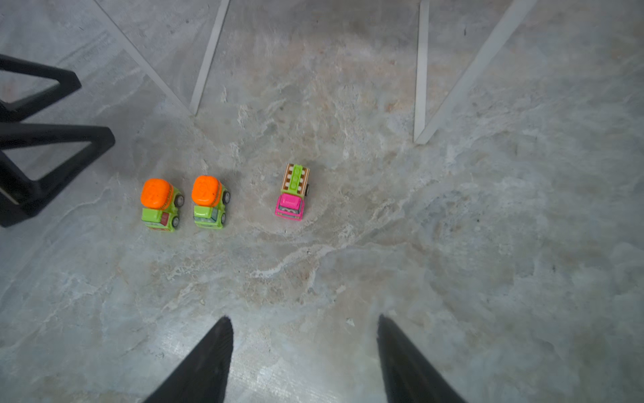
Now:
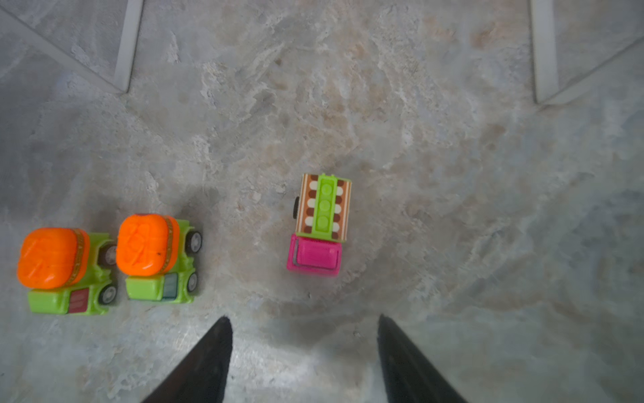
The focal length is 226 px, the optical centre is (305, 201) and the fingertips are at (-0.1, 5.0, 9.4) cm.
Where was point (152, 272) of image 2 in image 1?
[209, 203]
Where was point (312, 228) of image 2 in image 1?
[288, 188]
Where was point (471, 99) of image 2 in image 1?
[381, 137]
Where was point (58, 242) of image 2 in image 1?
[162, 185]
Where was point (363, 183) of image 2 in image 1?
[320, 175]
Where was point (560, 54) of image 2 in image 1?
[428, 119]
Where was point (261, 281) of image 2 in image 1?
[260, 222]
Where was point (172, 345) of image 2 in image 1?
[207, 252]
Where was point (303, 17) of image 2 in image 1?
[297, 86]
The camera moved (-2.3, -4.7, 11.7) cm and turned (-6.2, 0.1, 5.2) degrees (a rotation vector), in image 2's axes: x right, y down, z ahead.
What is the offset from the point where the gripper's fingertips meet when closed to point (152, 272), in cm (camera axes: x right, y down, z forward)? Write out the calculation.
Same point in image 1: (209, 203)
Lens distortion: small
Without the rotation = (209, 203) rotated by (6.2, -0.1, -5.2) degrees = (208, 187)
Disparity in y = 187 - 272 = -85 px
Pixels from centre = 187 - 201 = -14 px
Depth = (focal length × move down - pixels from centre × move ahead) / disparity = (226 × (-4.7) - (-14) × 11.7) / (-85) = (-1062.2 - (-163.8)) / (-85) = -898.4 / (-85) = 10.6 cm
Right of the camera ≈ -7.1 cm
Down from the camera ≈ 3.1 cm
Offset = (right, down, depth) - fingertips = (-7.1, 3.1, 10.6) - (-0.1, 5.0, 9.4) = (-7.0, -1.9, 1.2) cm
Is that point where the fingertips would close? no
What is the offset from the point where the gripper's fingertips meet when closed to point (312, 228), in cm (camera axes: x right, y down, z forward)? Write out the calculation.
Same point in image 1: (288, 188)
Lens distortion: small
Without the rotation = (288, 188) rotated by (6.2, -0.1, -5.2) degrees = (285, 165)
Disparity in y = 165 - 228 = -63 px
Pixels from centre = 165 - 201 = -36 px
Depth = (focal length × move down - pixels from centre × move ahead) / disparity = (226 × (-4.7) - (-36) × 11.7) / (-63) = (-1062.2 - (-421.2)) / (-63) = -641 / (-63) = 10.2 cm
Right of the camera = (x - centre x) × depth / focal length = (312 - 305) × 10.2 / 226 = 0.3 cm
Down from the camera = (y - centre y) × depth / focal length = (228 - 201) × 10.2 / 226 = 1.2 cm
Offset = (right, down, depth) - fingertips = (0.3, 1.2, 10.2) - (-0.1, 5.0, 9.4) = (0.4, -3.8, 0.8) cm
Is that point where the fingertips would close? no
